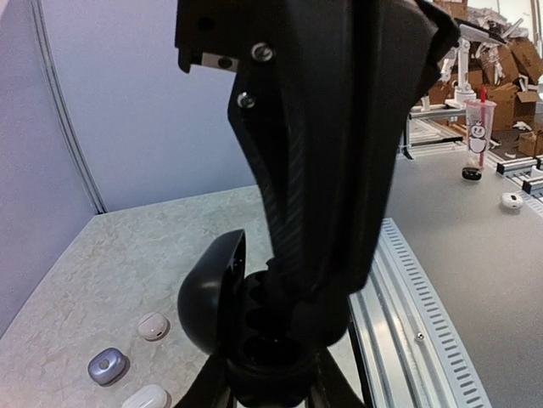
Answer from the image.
The range from the camera to the slotted metal rail @ [407, 314] is 0.342 m.
The front-to-back separation from the open black charging case @ [208, 297] back to the spot at pixel [75, 230] is 0.701 m.
The range from the camera to the spot at pixel [102, 393] is 0.299 m.
The open black charging case @ [208, 297] lies at a distance from the slotted metal rail @ [407, 314] of about 0.370 m.
